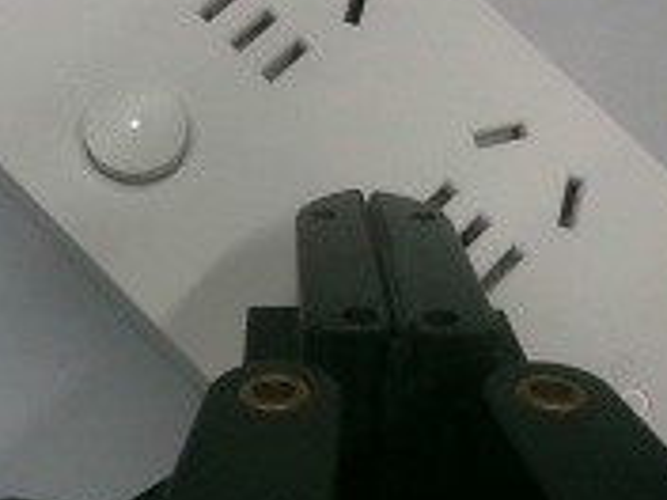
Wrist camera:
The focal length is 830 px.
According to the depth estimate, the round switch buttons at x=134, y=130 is 11.2 centimeters from the camera.
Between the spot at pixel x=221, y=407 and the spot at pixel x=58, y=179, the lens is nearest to the spot at pixel x=221, y=407.
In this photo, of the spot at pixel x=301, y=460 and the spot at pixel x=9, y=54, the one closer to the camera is the spot at pixel x=301, y=460.
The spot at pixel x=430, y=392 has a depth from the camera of 8.2 centimeters.
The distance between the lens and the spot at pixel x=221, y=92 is 11.7 centimeters.
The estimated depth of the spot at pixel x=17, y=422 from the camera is 13.1 centimeters.
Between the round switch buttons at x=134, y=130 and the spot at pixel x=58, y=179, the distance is 1.2 centimeters.
